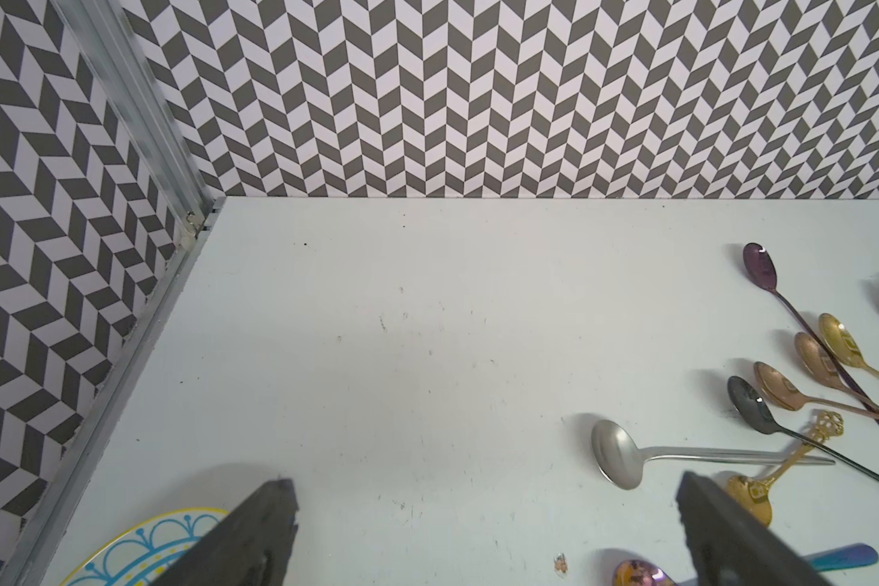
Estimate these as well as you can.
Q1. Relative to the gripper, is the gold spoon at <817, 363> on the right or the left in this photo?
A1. right

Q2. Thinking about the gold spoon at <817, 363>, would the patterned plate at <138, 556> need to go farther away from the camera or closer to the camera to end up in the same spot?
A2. farther

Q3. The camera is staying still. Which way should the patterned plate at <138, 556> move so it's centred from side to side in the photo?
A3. right

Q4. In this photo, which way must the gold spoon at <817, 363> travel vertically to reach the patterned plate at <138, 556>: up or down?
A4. down

